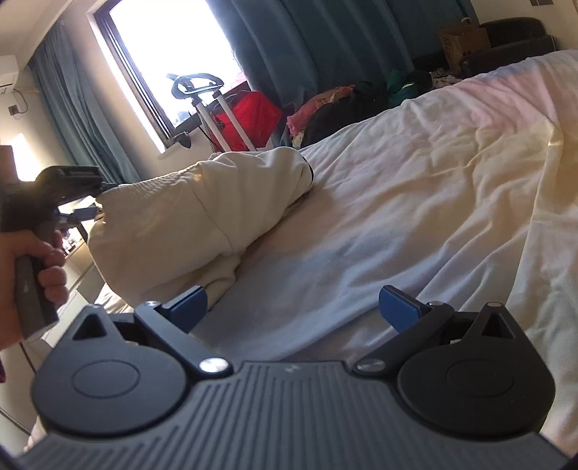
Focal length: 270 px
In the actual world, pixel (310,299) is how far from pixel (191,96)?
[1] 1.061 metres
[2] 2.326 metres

[1]

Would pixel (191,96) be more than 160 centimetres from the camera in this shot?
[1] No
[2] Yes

[1]

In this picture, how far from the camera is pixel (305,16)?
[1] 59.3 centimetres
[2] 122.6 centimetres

[2]

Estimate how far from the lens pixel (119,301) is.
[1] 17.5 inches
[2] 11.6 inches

[1]

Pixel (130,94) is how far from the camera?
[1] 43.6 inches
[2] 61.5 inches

[2]

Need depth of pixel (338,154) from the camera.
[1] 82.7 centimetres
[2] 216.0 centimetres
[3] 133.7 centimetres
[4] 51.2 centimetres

[4]

